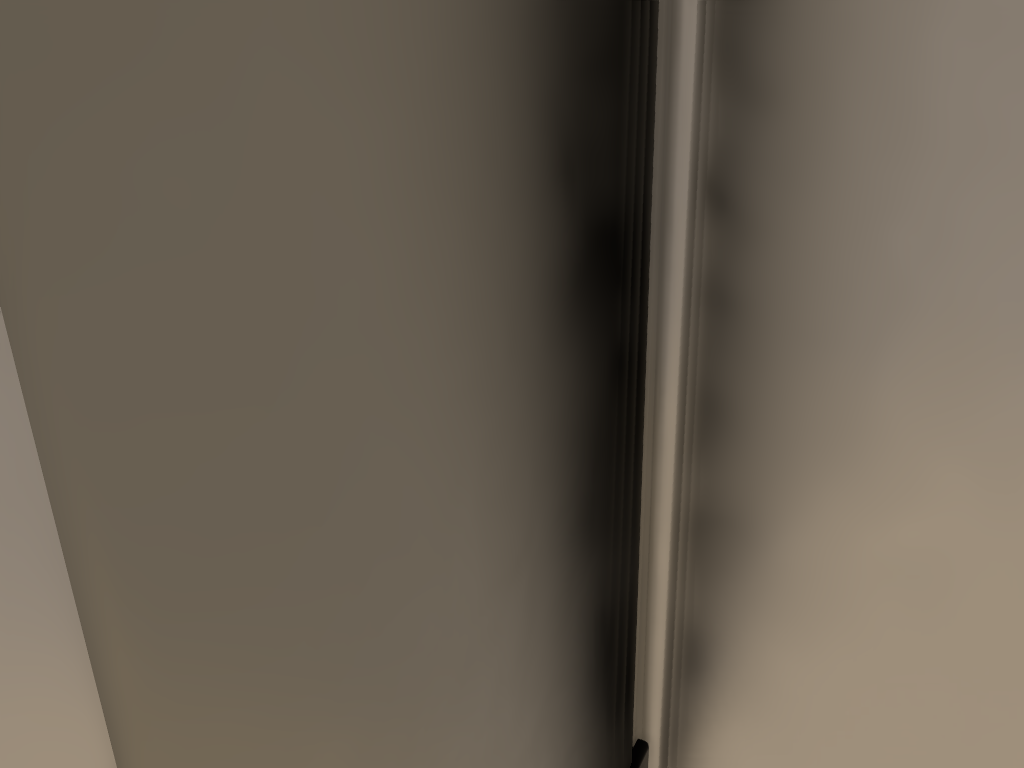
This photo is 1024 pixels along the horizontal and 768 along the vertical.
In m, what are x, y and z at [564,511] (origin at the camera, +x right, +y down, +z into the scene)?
(0.028, 0.068, 0.515)

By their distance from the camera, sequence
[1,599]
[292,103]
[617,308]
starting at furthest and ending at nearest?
[617,308], [292,103], [1,599]

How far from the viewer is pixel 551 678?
21.27 inches

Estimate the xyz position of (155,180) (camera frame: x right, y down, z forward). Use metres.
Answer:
(-0.083, -0.048, 0.227)

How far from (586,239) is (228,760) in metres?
0.291

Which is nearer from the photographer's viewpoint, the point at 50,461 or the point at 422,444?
the point at 50,461

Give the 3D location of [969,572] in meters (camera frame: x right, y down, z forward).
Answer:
(0.291, 0.120, 0.618)

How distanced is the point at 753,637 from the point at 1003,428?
0.238 m

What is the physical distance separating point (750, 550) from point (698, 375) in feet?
0.440

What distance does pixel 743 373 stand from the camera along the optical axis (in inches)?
24.98

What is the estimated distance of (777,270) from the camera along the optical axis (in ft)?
1.964

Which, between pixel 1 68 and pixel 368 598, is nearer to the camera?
pixel 1 68

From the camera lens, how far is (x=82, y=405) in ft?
0.717

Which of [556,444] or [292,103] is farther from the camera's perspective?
[556,444]

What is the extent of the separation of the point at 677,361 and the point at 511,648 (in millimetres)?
251

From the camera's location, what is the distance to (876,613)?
25.91 inches

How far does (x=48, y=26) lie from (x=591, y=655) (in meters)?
0.492

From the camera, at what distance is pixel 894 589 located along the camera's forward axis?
2.117 feet

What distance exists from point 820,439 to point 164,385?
0.483 meters

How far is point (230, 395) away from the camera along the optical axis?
0.263 meters

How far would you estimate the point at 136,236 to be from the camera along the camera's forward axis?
0.737 feet

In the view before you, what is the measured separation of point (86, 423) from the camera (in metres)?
0.220

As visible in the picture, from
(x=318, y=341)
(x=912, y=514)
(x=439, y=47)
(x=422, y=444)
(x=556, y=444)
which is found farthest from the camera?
(x=912, y=514)
